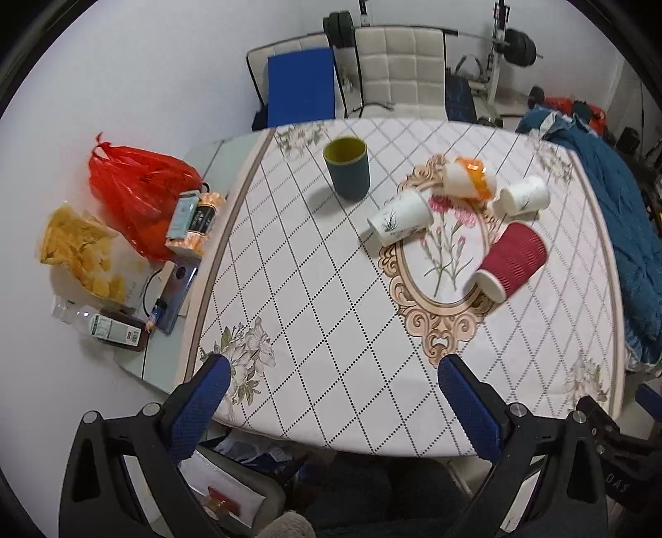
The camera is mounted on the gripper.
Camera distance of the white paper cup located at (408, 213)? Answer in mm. Somewhere near 361 mm.
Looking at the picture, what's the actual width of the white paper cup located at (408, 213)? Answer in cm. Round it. About 6 cm across.
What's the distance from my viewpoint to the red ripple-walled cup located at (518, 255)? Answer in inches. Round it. It's about 11 in away.
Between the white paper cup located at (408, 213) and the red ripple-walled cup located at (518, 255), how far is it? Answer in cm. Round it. It's about 18 cm.
